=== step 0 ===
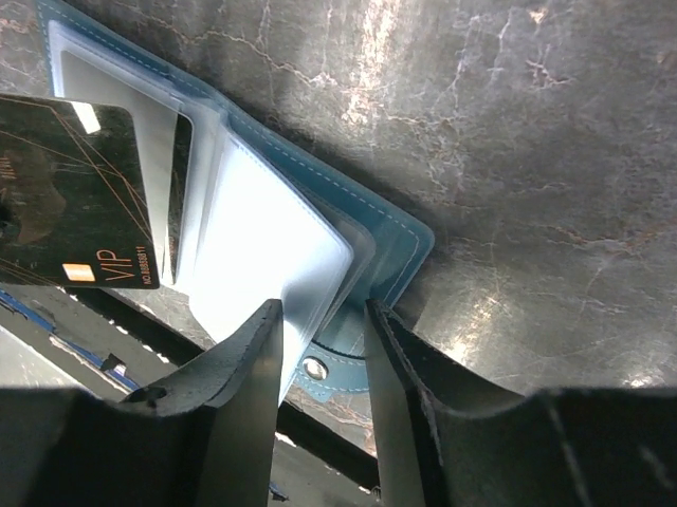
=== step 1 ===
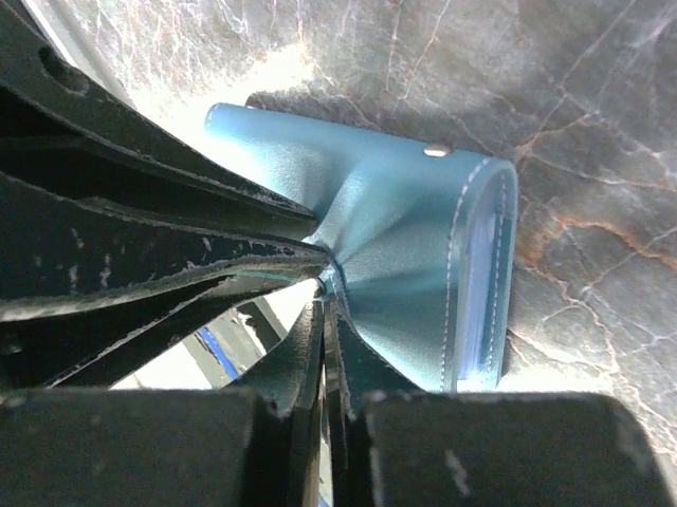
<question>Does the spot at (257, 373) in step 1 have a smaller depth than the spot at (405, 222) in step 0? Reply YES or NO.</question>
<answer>YES.</answer>
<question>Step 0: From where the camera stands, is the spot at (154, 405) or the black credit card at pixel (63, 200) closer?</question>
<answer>The spot at (154, 405).</answer>
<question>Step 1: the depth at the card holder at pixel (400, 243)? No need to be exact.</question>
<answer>Approximately 11cm.</answer>
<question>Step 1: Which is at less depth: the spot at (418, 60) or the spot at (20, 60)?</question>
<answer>The spot at (20, 60).</answer>
